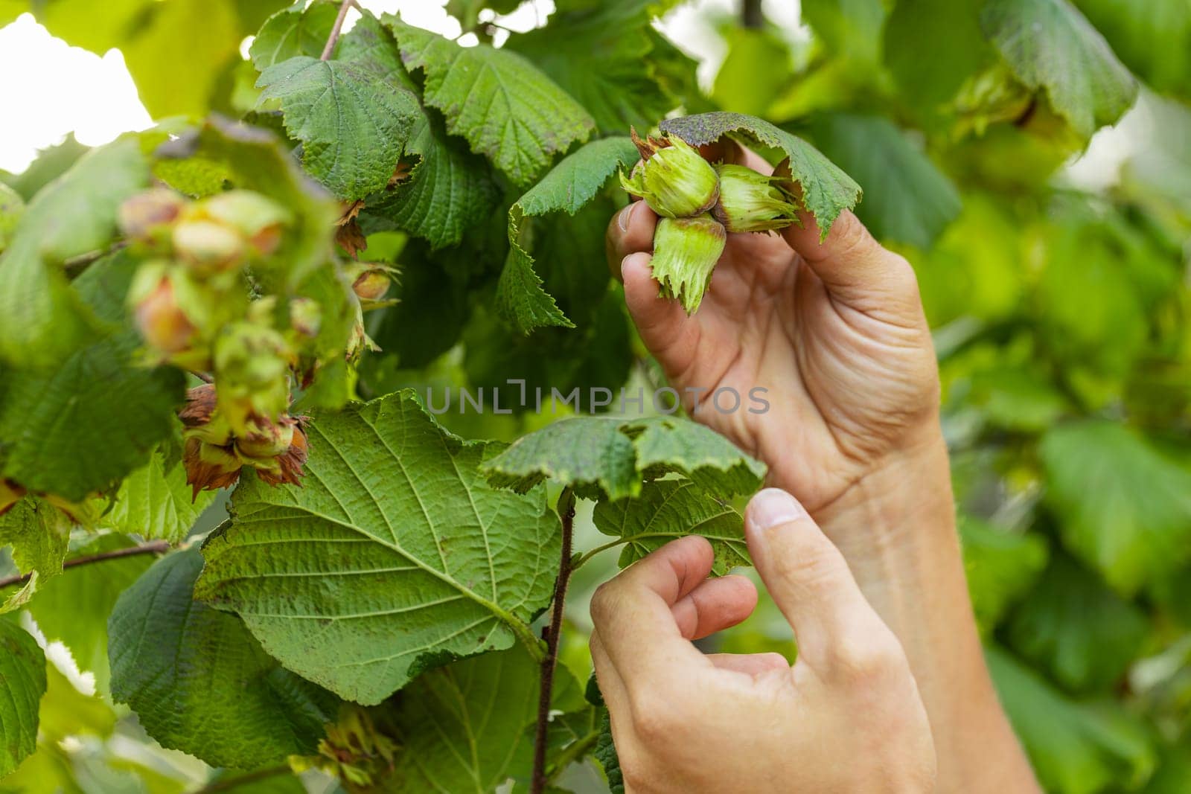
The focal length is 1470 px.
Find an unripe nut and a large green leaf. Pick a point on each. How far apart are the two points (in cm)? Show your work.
Unripe nut: at (686, 257), depth ≈ 49.5 cm
Large green leaf: at (382, 553), depth ≈ 49.6 cm
Difference in the image plane ≈ 14.3 cm
Depth difference = 49.6 − 49.5 = 0.1 cm
Total distance = √(difference in the image plane² + depth difference²) = √(14.3² + 0.1²) = 14.3 cm
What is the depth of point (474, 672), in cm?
55.1
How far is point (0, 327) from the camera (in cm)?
36.6
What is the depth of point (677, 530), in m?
0.499
